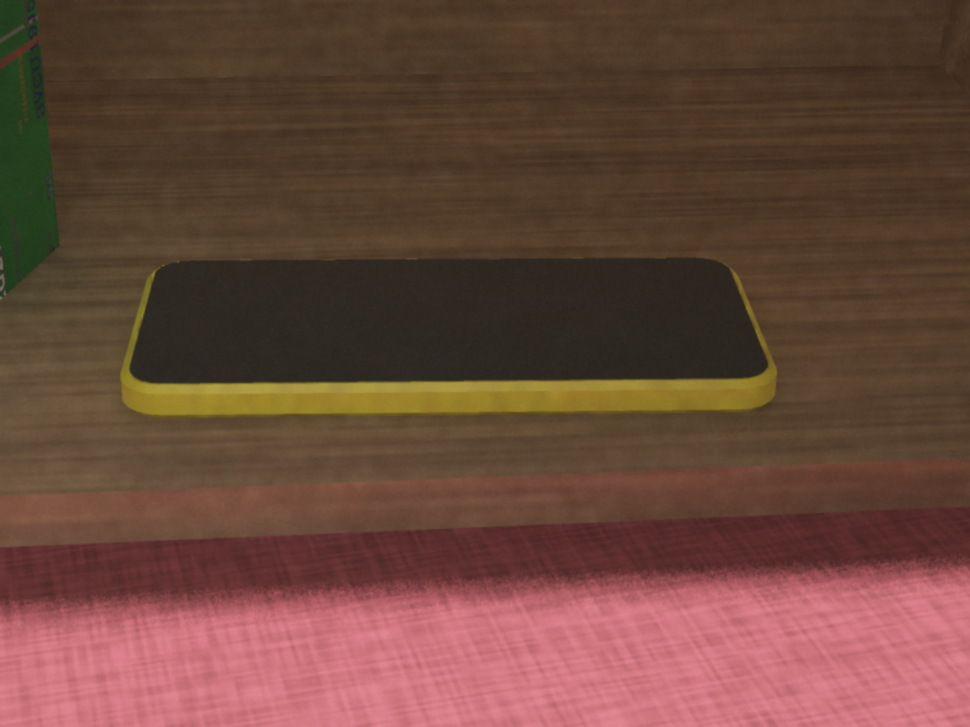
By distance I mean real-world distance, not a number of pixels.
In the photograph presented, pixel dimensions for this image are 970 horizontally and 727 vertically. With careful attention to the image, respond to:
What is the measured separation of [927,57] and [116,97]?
10.70 inches

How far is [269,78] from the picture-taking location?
612mm

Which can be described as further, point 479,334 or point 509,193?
point 509,193

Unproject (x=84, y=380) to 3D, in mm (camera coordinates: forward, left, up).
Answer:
(417, 90, -4)

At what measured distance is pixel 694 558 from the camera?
0.377 m

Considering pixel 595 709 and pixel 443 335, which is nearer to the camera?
pixel 595 709

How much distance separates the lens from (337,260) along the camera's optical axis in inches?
18.05

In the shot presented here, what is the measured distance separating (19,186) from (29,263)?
0.021 meters

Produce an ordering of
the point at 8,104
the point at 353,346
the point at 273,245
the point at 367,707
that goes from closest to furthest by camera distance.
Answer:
the point at 367,707
the point at 353,346
the point at 8,104
the point at 273,245

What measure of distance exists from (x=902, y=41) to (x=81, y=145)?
27.6 centimetres

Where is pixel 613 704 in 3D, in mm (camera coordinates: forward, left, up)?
(333, -23, -61)

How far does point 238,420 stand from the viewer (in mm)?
401

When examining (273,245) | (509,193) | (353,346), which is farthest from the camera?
(509,193)

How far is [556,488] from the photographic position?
0.384m

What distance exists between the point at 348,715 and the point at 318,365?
100 mm

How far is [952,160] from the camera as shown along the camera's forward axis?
1.810 ft

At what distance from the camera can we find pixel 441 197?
519 mm

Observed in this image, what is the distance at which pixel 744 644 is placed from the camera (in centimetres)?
35.1

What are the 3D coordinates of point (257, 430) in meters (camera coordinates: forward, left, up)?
(0.398, 0.049, -0.014)

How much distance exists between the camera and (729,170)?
21.31 inches

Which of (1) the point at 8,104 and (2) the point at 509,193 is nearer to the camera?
(1) the point at 8,104

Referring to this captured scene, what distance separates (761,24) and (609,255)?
173mm

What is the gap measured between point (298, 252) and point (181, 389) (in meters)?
0.093
